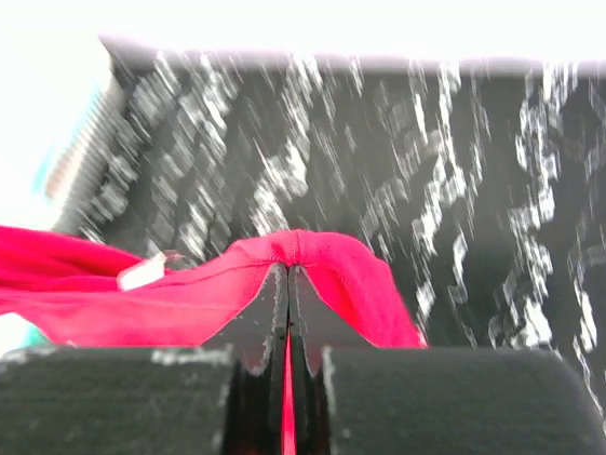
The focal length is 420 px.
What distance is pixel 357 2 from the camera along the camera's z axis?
0.530 m

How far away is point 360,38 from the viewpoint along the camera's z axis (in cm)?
58.8

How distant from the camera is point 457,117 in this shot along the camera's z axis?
23.57 inches

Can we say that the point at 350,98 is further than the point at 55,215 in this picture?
Yes

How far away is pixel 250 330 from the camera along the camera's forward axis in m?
0.088

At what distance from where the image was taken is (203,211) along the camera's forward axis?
24.51 inches

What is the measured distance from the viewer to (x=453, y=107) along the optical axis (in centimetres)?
60.5

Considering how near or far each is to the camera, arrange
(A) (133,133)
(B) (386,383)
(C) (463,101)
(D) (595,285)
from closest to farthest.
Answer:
(B) (386,383)
(D) (595,285)
(C) (463,101)
(A) (133,133)

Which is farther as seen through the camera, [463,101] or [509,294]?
[463,101]

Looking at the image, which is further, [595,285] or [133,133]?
[133,133]

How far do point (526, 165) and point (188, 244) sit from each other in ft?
1.557

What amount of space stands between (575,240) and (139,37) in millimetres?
688

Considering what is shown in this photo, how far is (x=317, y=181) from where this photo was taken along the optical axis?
605mm

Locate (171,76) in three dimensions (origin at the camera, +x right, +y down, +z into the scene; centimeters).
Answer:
(-22.8, -26.1, 71.8)

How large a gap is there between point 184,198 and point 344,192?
0.241 meters

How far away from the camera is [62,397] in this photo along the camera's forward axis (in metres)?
0.032

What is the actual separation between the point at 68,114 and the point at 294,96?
1.082 feet

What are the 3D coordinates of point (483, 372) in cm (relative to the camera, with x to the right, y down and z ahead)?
(1.4, 1.1, 3.4)

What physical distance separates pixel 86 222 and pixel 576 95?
28.96 inches

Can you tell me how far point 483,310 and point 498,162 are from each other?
199mm

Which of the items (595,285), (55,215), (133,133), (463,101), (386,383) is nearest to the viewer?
(386,383)

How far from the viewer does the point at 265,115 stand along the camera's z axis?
2.157 feet

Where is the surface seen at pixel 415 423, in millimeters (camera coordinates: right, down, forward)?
(8, 14, 31)
